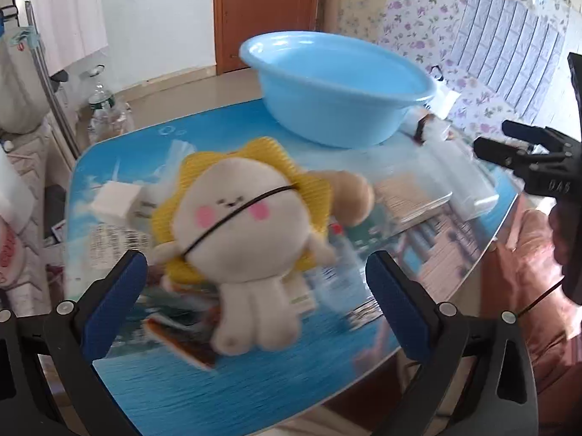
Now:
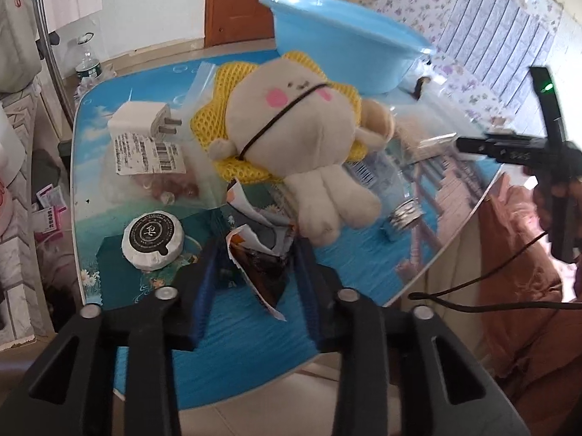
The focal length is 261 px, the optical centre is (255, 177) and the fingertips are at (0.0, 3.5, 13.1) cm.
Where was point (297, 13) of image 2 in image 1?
[277, 74]
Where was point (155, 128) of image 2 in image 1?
[131, 215]
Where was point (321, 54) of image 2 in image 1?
[307, 114]
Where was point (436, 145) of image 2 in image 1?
[425, 212]
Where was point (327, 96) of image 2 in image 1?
[264, 211]
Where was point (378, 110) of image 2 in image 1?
[353, 186]
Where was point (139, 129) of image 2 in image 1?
[115, 216]
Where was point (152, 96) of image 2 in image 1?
[138, 165]
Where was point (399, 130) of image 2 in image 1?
[386, 196]
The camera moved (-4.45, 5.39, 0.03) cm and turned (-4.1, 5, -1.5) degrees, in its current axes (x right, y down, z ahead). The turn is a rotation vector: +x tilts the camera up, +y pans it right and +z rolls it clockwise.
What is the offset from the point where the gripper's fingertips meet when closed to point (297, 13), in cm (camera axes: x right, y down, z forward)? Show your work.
Match in image 1: (277, 74)
Lens distortion: too large to triangulate
Estimated depth ≈ 22.5 cm
Right of the camera ≈ 4.2 cm
Down from the camera ≈ -16.8 cm
Offset = (right, down, depth) - fingertips = (4.2, -16.8, 22.5) - (0.0, 3.5, 13.1) = (4.2, -20.3, 9.4) cm
Between the fingers? no
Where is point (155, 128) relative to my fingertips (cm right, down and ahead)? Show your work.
Match in image 1: (131, 215)
Lens distortion: too large to triangulate
Estimated depth ≈ 19.7 cm
Right of the camera ≈ -8.1 cm
Down from the camera ≈ -4.0 cm
Offset = (right, down, depth) - fingertips = (-8.1, -4.0, 19.7) - (0.0, 3.5, 13.1) = (-8.1, -7.5, 6.6) cm
Between the fingers? no
